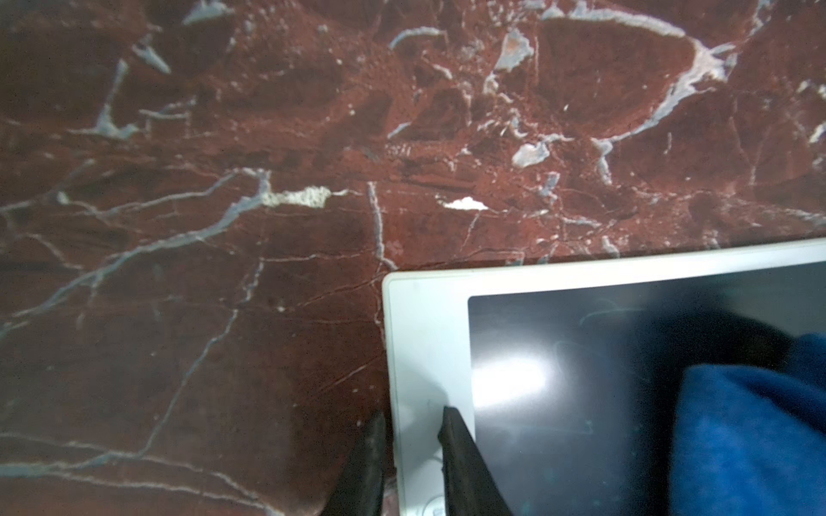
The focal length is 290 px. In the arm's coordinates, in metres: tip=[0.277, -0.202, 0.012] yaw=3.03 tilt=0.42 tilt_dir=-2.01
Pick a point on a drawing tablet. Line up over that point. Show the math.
Drawing tablet: at (429, 331)
Where the gripper would land: (412, 418)
Error right in the picture ≈ 0.005 m
Error up in the picture ≈ 0.028 m
Picture right, in the arm's axes = (cos(yaw), sin(yaw)) = (cos(3.03), sin(3.03)) = (-0.994, 0.111)
Picture up, in the arm's axes = (-sin(yaw), cos(yaw)) = (-0.111, -0.994)
Move = error right × picture right + error up × picture up = 0.005 × (-0.994, 0.111) + 0.028 × (-0.111, -0.994) = (-0.008, -0.027) m
Goal = tip + move = (0.277, -0.202) + (-0.008, -0.027) = (0.269, -0.229) m
Distance to move = √((-0.008)² + (-0.027)²) = 0.028 m
Lined up before moving (within 0.02 m)? 0.028 ≥ 0.02, so no
